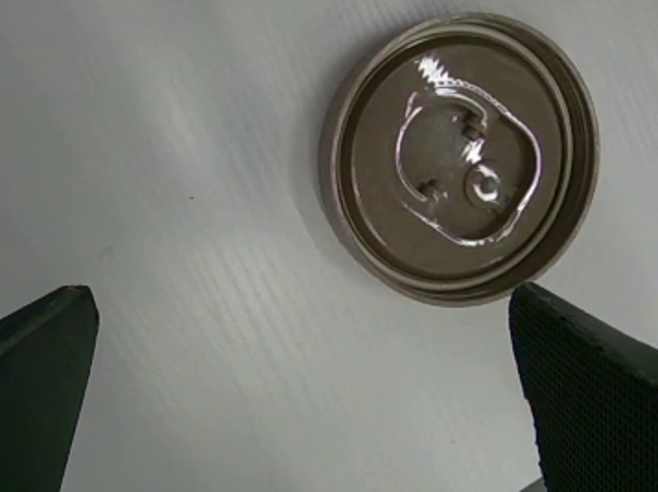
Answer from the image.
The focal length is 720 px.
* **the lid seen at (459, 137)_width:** 4.5in.
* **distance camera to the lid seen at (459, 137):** 11.6in.
